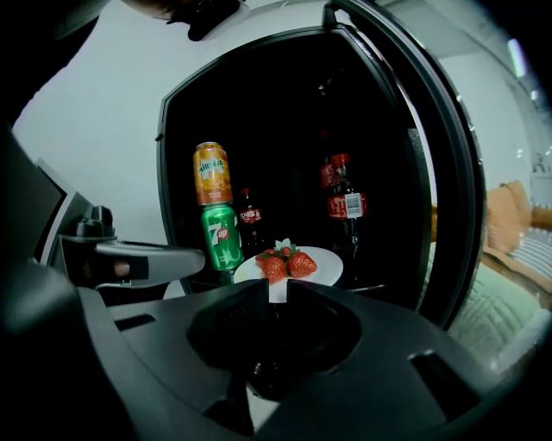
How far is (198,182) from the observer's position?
191 millimetres

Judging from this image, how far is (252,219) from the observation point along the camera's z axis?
32.2 centimetres

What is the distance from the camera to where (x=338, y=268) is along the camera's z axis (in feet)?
0.464

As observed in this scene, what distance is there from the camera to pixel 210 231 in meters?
0.196

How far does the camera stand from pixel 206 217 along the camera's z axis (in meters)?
0.197

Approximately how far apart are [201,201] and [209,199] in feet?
0.051

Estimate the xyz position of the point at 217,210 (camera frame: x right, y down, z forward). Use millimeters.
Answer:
(-95, -12, 200)

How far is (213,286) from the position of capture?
6.40 inches

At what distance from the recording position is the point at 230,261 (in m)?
0.206

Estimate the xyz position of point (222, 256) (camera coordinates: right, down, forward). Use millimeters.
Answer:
(-89, 63, 201)

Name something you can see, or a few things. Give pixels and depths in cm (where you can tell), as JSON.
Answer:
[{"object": "plate", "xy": [323, 262]}, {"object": "bottles", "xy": [346, 206], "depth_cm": 15.6}, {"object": "orange can", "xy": [213, 173], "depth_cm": 19.3}, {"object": "strawberries", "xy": [289, 263]}]

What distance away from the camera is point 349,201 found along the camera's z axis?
0.502 feet
